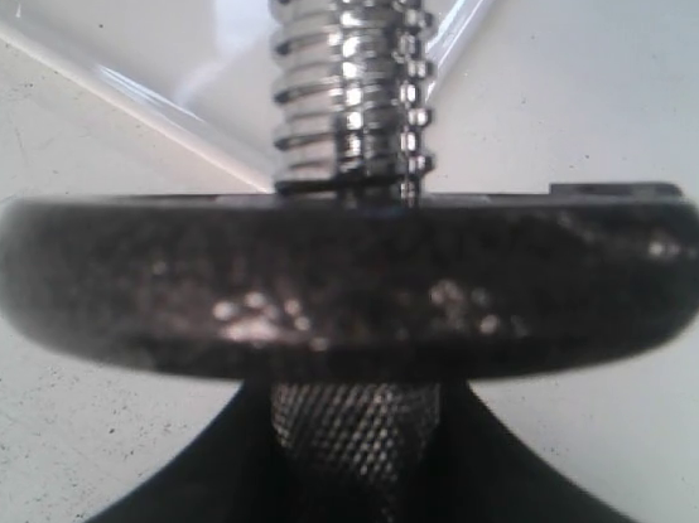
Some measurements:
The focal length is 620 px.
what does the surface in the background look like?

it's a whitish surface with small dark specks and scuffs.

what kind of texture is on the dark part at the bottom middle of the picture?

a fine crisscross mesh pattern

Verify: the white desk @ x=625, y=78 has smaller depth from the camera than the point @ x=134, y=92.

no

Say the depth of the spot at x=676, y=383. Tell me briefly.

Roughly 25.4 cm from the viewpoint.

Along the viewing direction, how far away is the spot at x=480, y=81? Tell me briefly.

Approximately 31.1 cm.

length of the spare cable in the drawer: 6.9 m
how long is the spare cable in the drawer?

6.9 m

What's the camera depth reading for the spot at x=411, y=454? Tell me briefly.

Approximately 8.6 cm.

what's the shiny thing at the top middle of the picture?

it's a coiled metal spring.

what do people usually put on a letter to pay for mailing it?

a postage stamp

